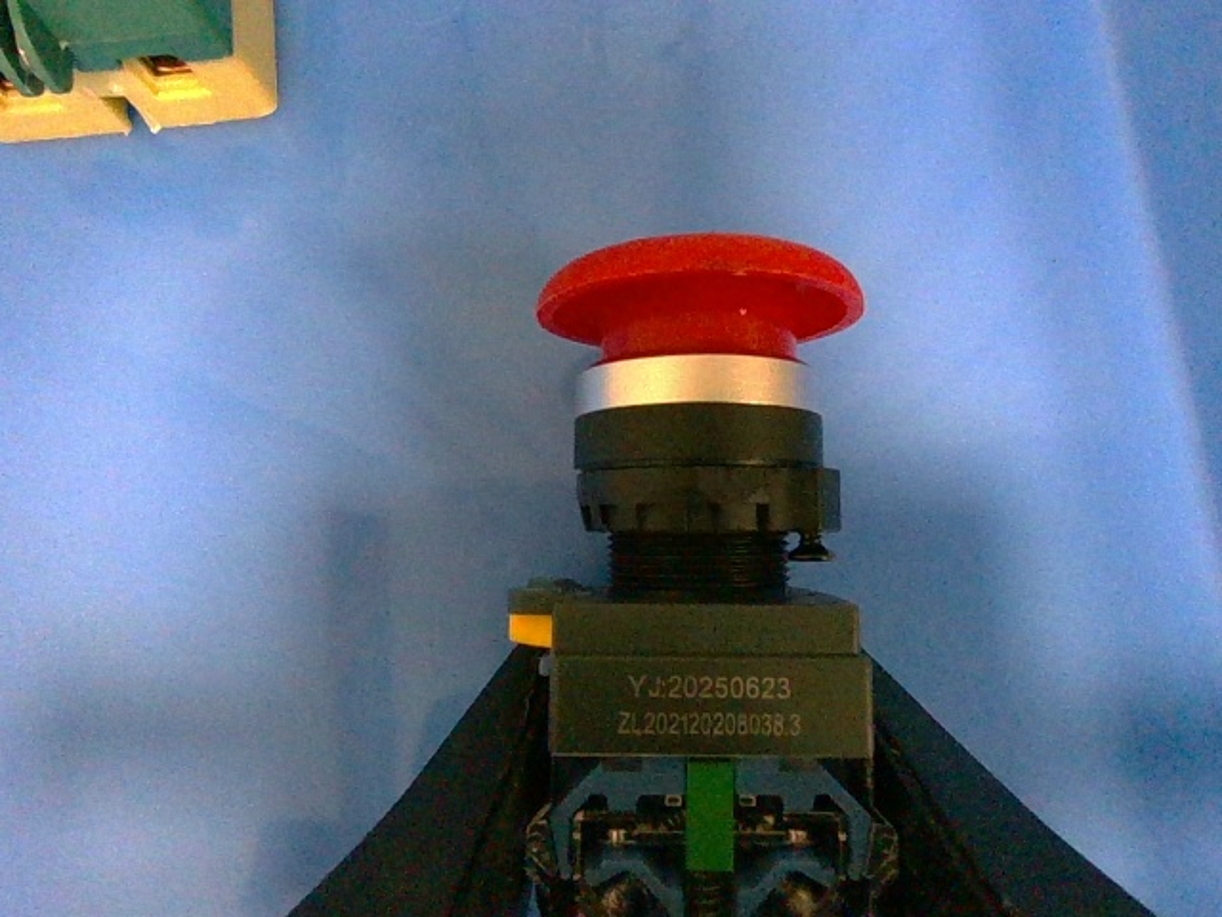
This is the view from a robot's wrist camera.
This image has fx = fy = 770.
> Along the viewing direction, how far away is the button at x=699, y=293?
Close to 82 mm.
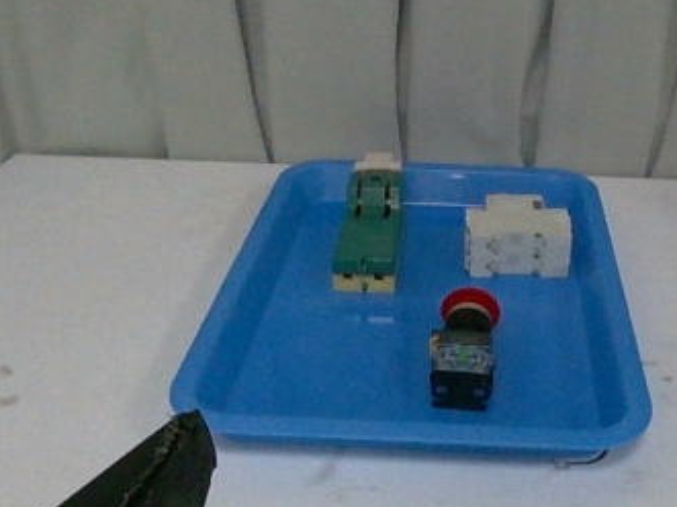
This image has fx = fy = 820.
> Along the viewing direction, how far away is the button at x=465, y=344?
Close to 476 mm.
